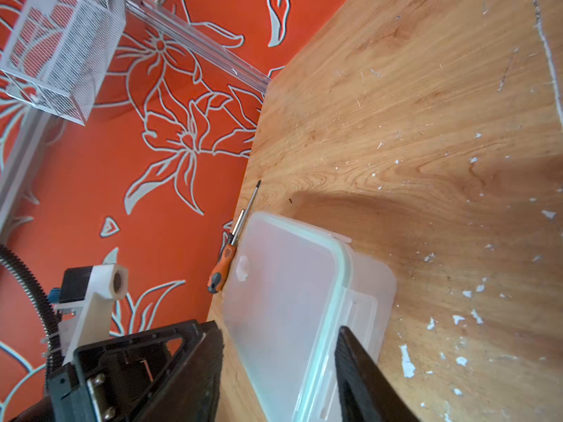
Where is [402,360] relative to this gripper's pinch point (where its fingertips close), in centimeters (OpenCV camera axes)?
(9.2, 5.7, 8.7)

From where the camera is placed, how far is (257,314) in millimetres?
238

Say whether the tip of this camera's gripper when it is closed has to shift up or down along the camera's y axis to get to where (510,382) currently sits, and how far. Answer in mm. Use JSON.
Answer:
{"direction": "down", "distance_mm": 40}

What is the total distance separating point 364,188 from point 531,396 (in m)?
0.181

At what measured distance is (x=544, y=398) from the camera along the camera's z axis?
12.2 cm

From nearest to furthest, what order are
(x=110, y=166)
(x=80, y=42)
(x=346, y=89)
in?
(x=346, y=89)
(x=80, y=42)
(x=110, y=166)

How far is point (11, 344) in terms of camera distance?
447mm

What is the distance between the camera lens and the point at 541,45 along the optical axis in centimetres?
16.1

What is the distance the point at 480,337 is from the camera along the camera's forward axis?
0.487ft

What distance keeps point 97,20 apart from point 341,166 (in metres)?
0.580

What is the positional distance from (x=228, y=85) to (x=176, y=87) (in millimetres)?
143

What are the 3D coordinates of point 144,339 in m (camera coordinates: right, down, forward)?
(-0.101, 0.088, 0.175)

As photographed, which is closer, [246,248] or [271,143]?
[246,248]

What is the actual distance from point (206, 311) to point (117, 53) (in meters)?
0.618

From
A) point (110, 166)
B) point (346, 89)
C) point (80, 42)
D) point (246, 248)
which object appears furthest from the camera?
point (110, 166)

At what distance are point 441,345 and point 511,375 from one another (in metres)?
0.035

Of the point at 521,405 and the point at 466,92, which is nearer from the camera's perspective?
the point at 521,405

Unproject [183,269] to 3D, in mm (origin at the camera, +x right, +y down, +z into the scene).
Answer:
(-248, 138, 597)

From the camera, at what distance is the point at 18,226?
17.70 inches

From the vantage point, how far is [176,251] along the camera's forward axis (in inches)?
23.21

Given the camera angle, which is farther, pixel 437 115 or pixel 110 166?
pixel 110 166

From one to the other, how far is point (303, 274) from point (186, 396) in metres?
0.138

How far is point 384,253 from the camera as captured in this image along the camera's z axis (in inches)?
8.68

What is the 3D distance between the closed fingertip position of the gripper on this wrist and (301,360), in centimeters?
8.9

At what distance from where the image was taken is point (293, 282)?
20.3 cm

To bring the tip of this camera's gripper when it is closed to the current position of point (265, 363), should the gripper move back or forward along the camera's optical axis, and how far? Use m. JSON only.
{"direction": "forward", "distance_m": 0.107}

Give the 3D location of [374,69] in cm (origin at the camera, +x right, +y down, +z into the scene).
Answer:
(11.9, -17.0, 30.2)
